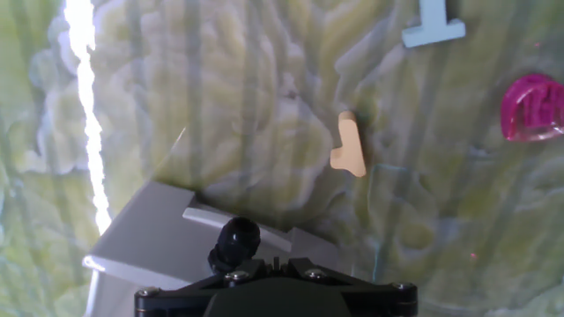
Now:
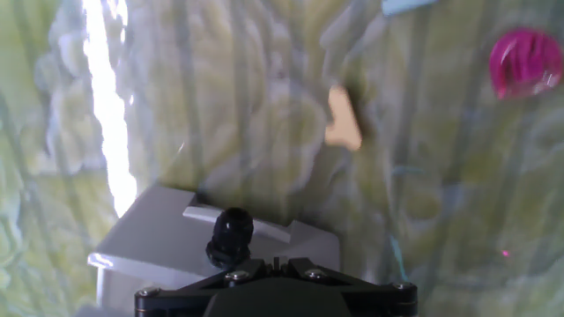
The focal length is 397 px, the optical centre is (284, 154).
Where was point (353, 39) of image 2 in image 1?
[369, 67]
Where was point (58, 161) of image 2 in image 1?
[48, 160]
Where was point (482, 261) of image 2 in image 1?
[469, 290]
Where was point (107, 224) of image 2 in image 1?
[94, 228]
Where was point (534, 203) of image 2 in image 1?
[526, 241]
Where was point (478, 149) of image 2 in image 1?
[479, 185]
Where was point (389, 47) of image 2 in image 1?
[403, 79]
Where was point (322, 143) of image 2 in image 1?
[326, 166]
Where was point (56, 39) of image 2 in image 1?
[56, 35]
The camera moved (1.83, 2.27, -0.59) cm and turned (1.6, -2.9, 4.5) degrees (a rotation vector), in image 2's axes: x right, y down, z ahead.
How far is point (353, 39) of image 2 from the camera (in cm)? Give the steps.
In image 1: (369, 67)
Lens distortion: small
Corrected for the turn = (369, 67) rotated by (-1.6, 2.9, -4.5) degrees = (383, 70)
Parallax in y = 70 − 39 = 31 px
Pixels from centre = 70 − 154 = -84 px
Depth = (focal length × move down − pixels from centre × move ahead) ÷ parallax = (397 × 2.27 − (-84) × (-0.59)) ÷ 31 = (901.19 − 49.56) ÷ 31 = 851.63 ÷ 31 = 27.5 cm
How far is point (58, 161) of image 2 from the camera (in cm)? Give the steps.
In image 1: (48, 160)
Lens distortion: small
Corrected for the turn = (48, 160) rotated by (-1.6, 2.9, -4.5) degrees = (76, 188)
Parallax in y = 188 − 161 = 27 px
Pixels from centre = 188 − 154 = 34 px
Depth = (focal length × move down − pixels from centre × move ahead) ÷ parallax = (397 × 2.27 − 34 × (-0.59)) ÷ 27 = (901.19 − (-20.06)) ÷ 27 = 921.25 ÷ 27 = 34.1 cm
